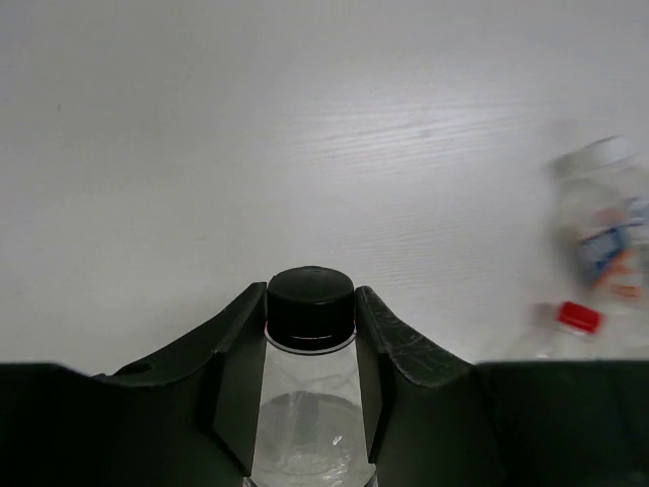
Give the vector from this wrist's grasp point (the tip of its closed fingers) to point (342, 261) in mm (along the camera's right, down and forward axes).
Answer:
(18, -6, 174)

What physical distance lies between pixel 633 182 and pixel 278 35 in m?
0.31

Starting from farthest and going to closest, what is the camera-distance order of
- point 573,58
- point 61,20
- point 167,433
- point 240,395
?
point 573,58 → point 61,20 → point 240,395 → point 167,433

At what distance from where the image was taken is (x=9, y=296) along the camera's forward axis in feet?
1.03

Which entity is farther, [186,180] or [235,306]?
[186,180]

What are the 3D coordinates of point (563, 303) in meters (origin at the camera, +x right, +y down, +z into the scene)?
(0.201, 0.047, 0.336)

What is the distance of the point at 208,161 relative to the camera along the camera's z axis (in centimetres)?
31.0

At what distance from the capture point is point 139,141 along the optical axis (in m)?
0.31

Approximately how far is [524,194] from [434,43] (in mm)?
141

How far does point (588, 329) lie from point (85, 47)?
44.9 cm

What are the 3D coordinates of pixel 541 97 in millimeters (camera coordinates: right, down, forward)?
(172, -122, 317)

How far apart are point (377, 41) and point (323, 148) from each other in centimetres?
9.3

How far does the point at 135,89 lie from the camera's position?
0.990 ft

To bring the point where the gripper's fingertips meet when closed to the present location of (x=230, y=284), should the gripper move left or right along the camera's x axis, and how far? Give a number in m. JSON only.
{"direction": "left", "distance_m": 0.072}

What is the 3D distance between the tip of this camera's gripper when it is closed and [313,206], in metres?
0.18

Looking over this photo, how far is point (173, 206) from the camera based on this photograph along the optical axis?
0.31m

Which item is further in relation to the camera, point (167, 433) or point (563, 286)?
point (563, 286)

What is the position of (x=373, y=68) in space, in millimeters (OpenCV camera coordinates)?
(36, -141, 309)

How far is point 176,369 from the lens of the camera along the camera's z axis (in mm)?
73

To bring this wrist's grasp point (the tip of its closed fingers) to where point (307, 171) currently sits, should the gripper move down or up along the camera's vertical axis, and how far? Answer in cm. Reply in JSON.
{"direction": "up", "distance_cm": 7.7}

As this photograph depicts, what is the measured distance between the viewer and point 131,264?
31.5cm

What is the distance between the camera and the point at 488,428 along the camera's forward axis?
0.111 ft

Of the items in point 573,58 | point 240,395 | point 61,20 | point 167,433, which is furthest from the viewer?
point 573,58

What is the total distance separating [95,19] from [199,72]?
85 mm

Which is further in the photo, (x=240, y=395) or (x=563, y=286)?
(x=563, y=286)

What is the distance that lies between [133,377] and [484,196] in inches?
12.23

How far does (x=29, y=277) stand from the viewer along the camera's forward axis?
0.31m
